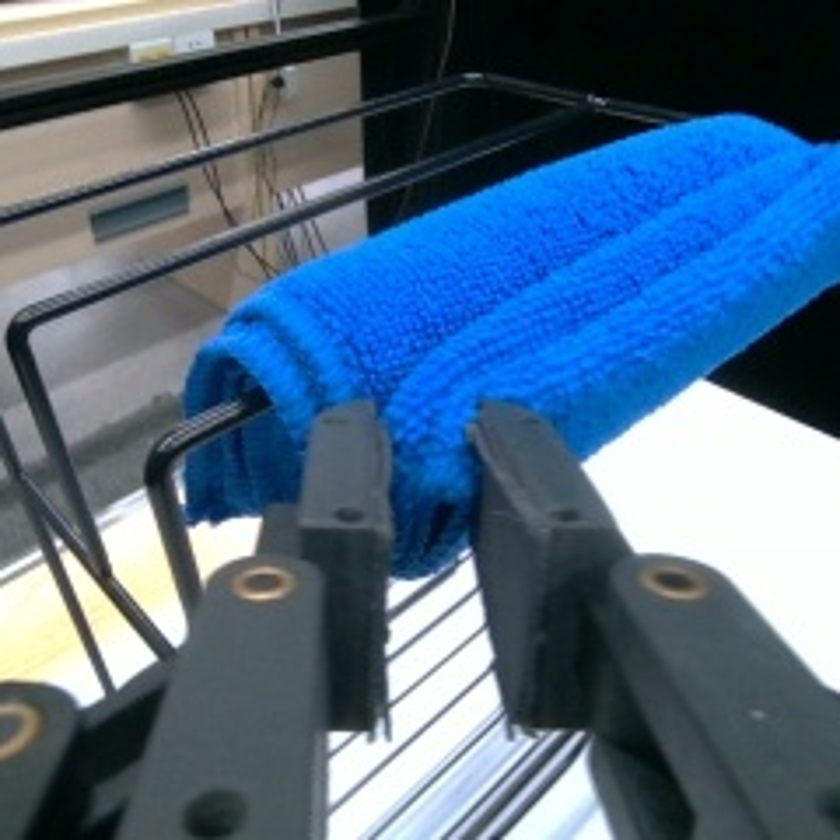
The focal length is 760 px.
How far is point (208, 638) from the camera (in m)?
0.063
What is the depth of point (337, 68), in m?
1.564
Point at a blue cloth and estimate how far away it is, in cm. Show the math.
Location: (565, 295)
Edges: (470, 199), (629, 425)
Size in pixels = sqrt((629 - 470)^2 + (425 - 199)^2) = 276 px
True size ≈ 5.4 cm
Depth = focal length * true size / size in pixels = 760 * 5.4 / 276 = 14.9 cm
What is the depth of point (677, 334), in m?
0.139
